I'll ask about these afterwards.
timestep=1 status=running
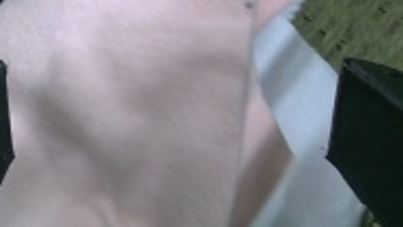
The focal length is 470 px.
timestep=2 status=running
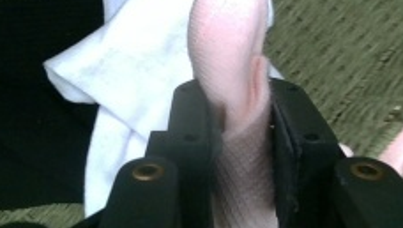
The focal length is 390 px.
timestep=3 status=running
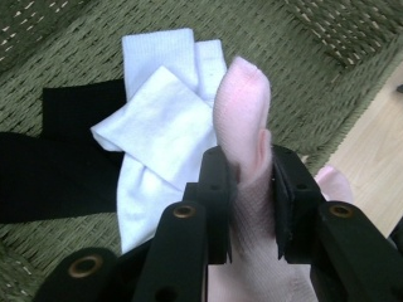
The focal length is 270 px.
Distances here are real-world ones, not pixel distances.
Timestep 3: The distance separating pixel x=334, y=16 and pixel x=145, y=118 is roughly 22 cm.
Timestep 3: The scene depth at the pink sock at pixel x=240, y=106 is 9 cm.
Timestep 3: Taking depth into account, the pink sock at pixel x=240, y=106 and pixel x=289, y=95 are 23 cm apart.
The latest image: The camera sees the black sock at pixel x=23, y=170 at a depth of 24 cm.
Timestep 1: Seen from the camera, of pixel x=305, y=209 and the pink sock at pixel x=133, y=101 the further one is pixel x=305, y=209.
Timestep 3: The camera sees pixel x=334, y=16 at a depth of 27 cm.
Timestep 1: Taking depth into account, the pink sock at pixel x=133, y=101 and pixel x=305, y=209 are 8 cm apart.
